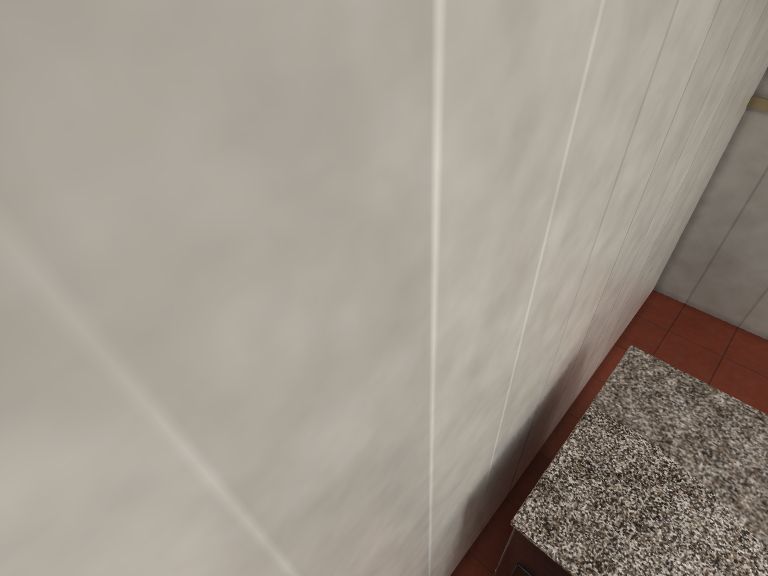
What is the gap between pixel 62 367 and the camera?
0.784 ft

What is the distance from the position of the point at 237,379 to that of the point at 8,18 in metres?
0.25

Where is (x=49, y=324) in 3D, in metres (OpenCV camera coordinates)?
(-0.166, 0.018, 0.224)

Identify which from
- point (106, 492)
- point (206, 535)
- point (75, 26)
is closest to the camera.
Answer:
point (75, 26)

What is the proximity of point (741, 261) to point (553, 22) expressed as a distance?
2773 millimetres

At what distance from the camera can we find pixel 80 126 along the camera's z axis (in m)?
0.20

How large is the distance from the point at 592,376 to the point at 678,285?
905 millimetres

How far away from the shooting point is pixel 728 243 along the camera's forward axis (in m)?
2.52

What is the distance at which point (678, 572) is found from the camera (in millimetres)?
1095

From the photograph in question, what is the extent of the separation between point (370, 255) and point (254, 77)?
18.8 centimetres

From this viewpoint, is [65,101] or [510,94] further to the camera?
[510,94]

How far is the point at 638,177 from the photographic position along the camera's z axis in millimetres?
1075

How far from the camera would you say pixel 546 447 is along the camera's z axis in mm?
2308

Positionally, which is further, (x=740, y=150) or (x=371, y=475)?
(x=740, y=150)

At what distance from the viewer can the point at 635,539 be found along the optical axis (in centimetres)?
115.0

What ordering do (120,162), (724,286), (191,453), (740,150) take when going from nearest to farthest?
(120,162) < (191,453) < (740,150) < (724,286)

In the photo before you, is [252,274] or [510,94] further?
[510,94]

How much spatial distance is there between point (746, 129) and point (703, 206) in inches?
17.84

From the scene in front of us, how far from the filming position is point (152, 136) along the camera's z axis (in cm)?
21.9

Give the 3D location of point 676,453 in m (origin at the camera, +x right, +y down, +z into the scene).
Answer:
(0.841, 0.476, 1.295)

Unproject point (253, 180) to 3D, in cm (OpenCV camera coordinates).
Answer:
(-7.9, -6.5, 27.4)

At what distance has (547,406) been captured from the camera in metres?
1.76

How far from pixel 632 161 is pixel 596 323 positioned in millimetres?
896
